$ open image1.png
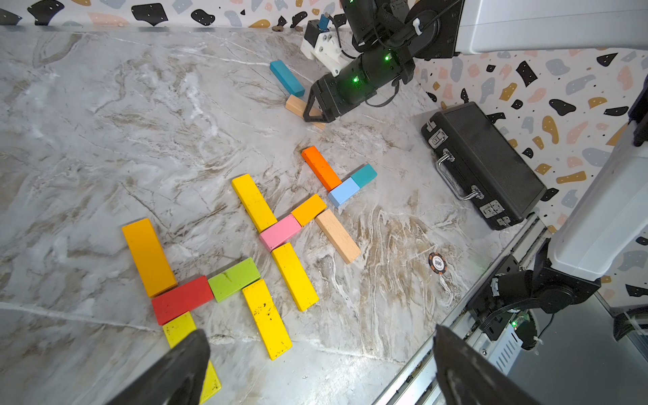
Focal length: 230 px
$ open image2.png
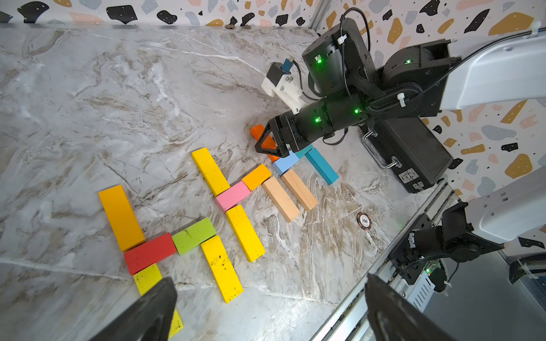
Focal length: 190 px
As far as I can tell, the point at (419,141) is 55 centimetres from the camera.
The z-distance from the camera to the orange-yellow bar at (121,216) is 28 centimetres.
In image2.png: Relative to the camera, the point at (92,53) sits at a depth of 38 centimetres.
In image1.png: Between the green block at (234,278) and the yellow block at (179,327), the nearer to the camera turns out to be the yellow block.
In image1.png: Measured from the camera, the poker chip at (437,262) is 44 centimetres away.
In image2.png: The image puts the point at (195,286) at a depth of 28 centimetres.
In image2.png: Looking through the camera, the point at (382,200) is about 50 centimetres away.
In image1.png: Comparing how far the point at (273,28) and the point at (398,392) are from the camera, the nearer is the point at (398,392).
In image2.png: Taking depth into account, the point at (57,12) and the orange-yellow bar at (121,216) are 42 centimetres apart.
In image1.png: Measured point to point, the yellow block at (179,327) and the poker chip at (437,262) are 43 centimetres apart.
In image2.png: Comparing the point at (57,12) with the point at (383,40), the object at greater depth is the point at (383,40).
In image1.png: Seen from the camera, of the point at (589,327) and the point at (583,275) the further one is the point at (589,327).
